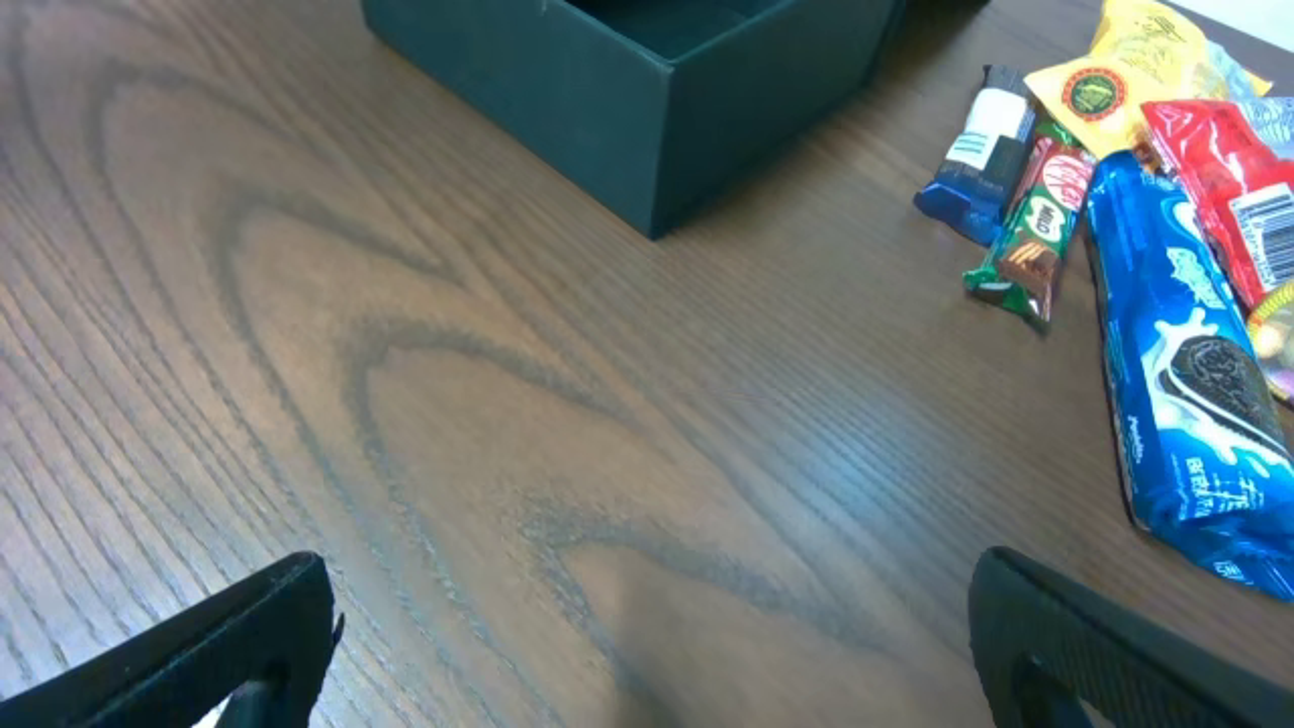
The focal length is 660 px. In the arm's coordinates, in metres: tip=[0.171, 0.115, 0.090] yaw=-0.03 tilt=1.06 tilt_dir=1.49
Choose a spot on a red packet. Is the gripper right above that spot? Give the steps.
Red packet: pixel (1238, 180)
Spot straight below the gripper: (607, 711)
Error right in the picture: about 0.270 m
Error up in the picture: about 0.209 m
Picture right, in the arm's axes = (cos(yaw), sin(yaw)) = (cos(-0.03), sin(-0.03)) = (1.000, -0.030)
Picture up, in the arm's axes = (-sin(yaw), cos(yaw)) = (0.030, 1.000)
Move = error right * picture right + error up * picture up = 0.270 * (1.000, -0.030) + 0.209 * (0.030, 1.000) = (0.276, 0.201) m
Target = tip + move = (0.171, 0.115) + (0.276, 0.201) = (0.447, 0.316) m
Length of the move = sqrt(0.276^2 + 0.201^2) = 0.341 m
Lined up (within 0.02 m)? 0.341 >= 0.02, so no
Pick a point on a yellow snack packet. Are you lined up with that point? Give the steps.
Yellow snack packet: pixel (1153, 61)
Spot straight below the gripper: (607, 711)
Error right in the picture: about 0.267 m
Error up in the picture: about 0.295 m
Picture right, in the arm's axes = (cos(yaw), sin(yaw)) = (cos(-0.03), sin(-0.03)) = (1.000, -0.030)
Picture up, in the arm's axes = (-sin(yaw), cos(yaw)) = (0.030, 1.000)
Move = error right * picture right + error up * picture up = 0.267 * (1.000, -0.030) + 0.295 * (0.030, 1.000) = (0.276, 0.287) m
Target = tip + move = (0.171, 0.115) + (0.276, 0.287) = (0.447, 0.402) m
Length of the move = sqrt(0.276^2 + 0.287^2) = 0.398 m
Lined up (within 0.02 m)? 0.398 >= 0.02, so no
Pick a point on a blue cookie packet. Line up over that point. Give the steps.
Blue cookie packet: pixel (1206, 468)
Spot straight below the gripper: (607, 711)
Error right in the picture: about 0.176 m
Error up in the picture: about 0.063 m
Picture right, in the arm's axes = (cos(yaw), sin(yaw)) = (cos(-0.03), sin(-0.03)) = (1.000, -0.030)
Picture up, in the arm's axes = (-sin(yaw), cos(yaw)) = (0.030, 1.000)
Move = error right * picture right + error up * picture up = 0.176 * (1.000, -0.030) + 0.063 * (0.030, 1.000) = (0.178, 0.058) m
Target = tip + move = (0.171, 0.115) + (0.178, 0.058) = (0.349, 0.173) m
Length of the move = sqrt(0.178^2 + 0.058^2) = 0.187 m
Lined up already (within 0.02 m)? 0.187 >= 0.02, so no
